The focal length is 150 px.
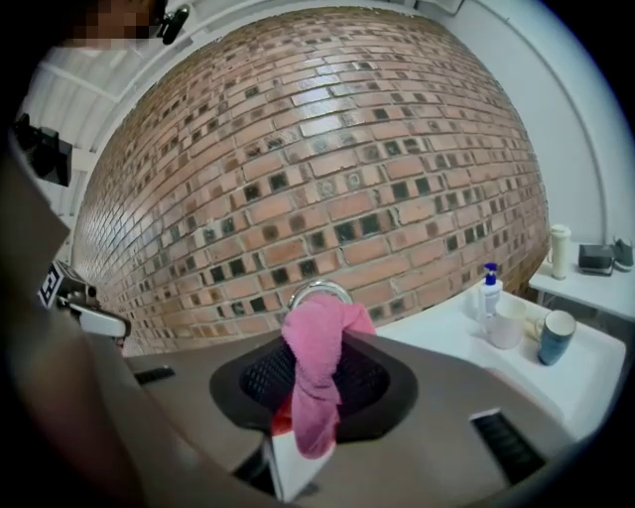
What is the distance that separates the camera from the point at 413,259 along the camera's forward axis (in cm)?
37.2

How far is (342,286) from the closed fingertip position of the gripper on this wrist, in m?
0.29

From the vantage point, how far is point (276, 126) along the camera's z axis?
0.34 meters

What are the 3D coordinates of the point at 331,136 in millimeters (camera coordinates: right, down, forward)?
(40, -309, 343)

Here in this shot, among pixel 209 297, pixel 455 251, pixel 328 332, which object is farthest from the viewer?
pixel 209 297

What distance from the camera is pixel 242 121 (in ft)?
1.13

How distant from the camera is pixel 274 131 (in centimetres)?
34.7

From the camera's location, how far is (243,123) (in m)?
0.35

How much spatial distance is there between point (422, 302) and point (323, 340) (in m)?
0.44

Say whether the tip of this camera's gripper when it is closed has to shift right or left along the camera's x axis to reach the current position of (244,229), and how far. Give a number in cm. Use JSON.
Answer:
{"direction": "left", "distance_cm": 19.0}

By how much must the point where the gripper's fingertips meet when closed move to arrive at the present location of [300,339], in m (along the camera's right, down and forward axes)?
(-0.003, 0.000, -0.024)

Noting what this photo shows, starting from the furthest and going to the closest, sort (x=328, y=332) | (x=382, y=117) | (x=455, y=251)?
(x=455, y=251), (x=382, y=117), (x=328, y=332)

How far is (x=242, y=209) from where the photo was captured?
1.234 feet

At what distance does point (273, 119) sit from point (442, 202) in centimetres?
54.4

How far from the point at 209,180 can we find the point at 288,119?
29.1 centimetres

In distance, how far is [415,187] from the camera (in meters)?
0.35

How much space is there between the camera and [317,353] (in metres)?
0.08

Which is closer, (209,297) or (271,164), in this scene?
(271,164)

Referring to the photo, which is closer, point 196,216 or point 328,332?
point 328,332

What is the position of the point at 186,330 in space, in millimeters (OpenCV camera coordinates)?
(-532, 323, 451)

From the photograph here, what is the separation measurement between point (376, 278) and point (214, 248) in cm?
46.9

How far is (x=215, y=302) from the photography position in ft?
1.37

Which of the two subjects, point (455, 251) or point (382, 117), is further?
point (455, 251)

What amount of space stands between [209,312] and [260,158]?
1.677 feet

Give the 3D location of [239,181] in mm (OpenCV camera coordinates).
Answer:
(-215, -196, 367)

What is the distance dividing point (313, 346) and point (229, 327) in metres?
0.49

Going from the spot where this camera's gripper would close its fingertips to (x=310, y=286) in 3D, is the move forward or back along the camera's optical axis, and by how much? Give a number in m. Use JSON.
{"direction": "forward", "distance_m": 0.195}
